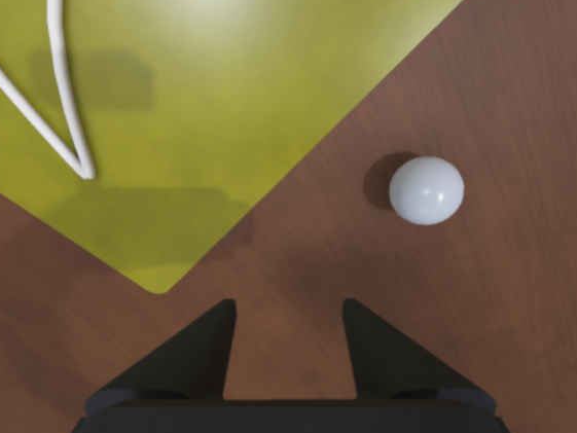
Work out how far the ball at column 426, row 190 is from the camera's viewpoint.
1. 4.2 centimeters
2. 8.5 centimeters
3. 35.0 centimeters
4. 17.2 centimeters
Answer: 4
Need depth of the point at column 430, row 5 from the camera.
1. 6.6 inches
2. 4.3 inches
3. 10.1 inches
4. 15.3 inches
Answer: 1
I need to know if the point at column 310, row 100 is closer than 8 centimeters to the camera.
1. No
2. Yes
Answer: 1
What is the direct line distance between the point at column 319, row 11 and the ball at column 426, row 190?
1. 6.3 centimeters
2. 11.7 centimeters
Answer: 2
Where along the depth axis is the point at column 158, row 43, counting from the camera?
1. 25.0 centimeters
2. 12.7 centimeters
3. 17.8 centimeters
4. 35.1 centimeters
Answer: 3
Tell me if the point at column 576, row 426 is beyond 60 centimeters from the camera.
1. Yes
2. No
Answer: 2
